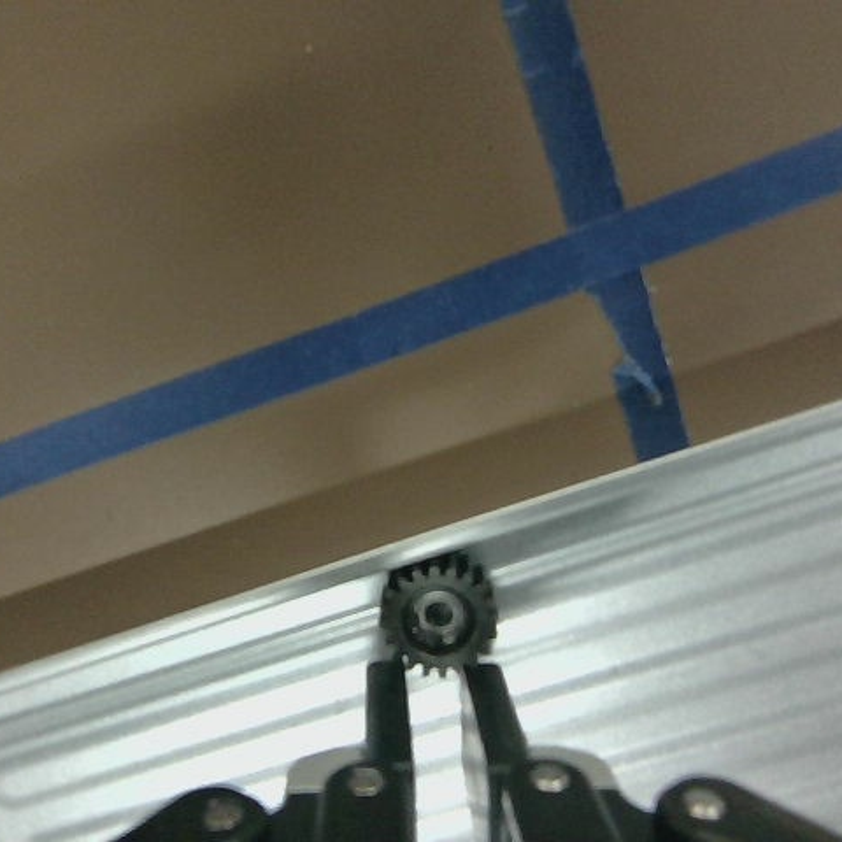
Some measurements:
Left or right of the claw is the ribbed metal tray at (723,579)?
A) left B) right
B) right
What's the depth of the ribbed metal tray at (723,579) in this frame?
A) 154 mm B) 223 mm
A) 154 mm
